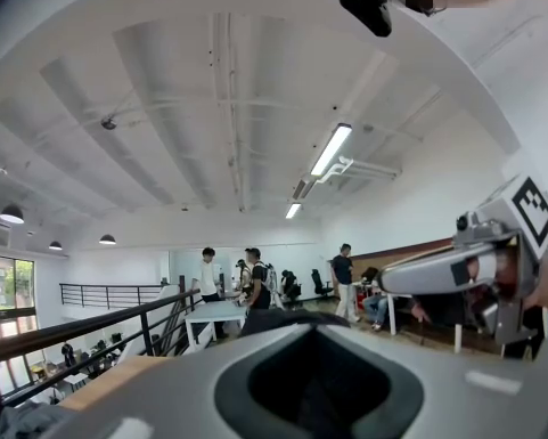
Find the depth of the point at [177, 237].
Approximately 6.10m.
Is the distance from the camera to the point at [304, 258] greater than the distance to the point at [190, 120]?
Yes
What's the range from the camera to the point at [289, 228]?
6.25m from the camera.
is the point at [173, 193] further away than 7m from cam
No
